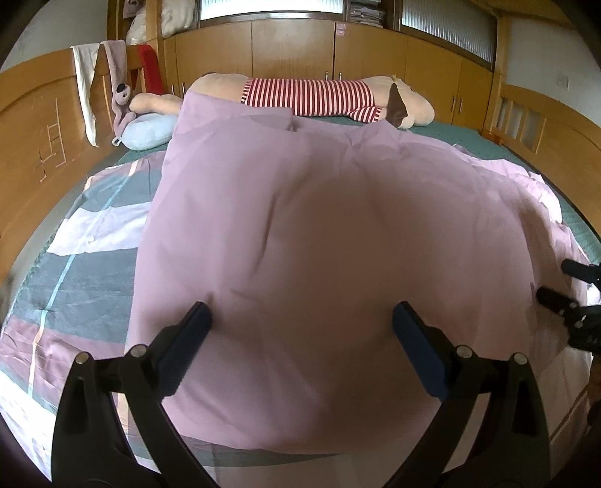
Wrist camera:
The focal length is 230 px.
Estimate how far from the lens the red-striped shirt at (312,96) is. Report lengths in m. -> approximately 0.743 m
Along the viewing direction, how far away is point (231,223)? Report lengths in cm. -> approximately 12.7 cm
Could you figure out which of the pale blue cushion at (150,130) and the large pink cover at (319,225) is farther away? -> the pale blue cushion
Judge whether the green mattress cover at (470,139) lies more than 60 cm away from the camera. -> yes
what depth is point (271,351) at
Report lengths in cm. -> approximately 9.6 cm
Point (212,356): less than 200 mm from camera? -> yes
